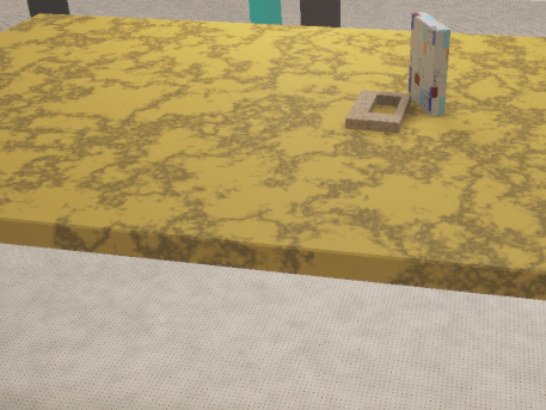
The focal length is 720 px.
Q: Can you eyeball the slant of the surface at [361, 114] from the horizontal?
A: 1°
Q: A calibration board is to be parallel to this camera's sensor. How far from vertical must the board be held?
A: 29°
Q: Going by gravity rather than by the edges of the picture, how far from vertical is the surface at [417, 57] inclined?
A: 0°
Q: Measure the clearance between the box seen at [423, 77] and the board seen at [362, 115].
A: 7 mm
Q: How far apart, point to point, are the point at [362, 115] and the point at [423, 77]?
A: 99 mm
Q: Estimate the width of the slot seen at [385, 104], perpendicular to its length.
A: 33 mm
